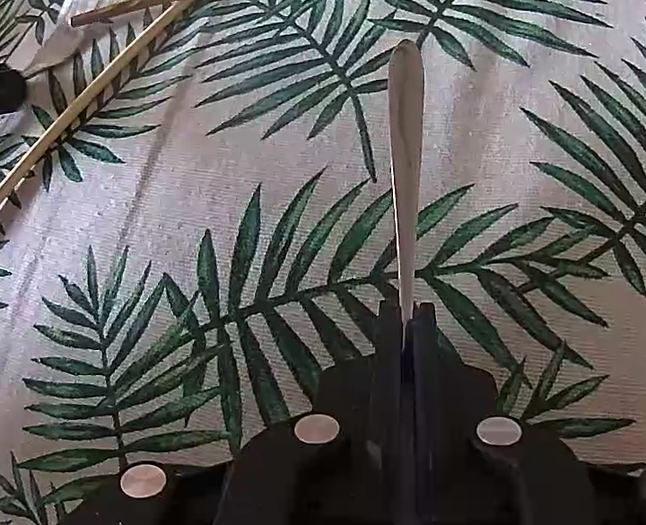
<question>Report the depth value at the table at <588, 81>.</question>
<answer>Approx. 16.0 centimeters</answer>
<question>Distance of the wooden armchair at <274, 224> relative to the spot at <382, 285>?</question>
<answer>No wooden armchair in this image</answer>
<question>Hey, which is nearer the camera, the spot at <9, 207> or the spot at <386, 334>?</question>
<answer>The spot at <386, 334></answer>
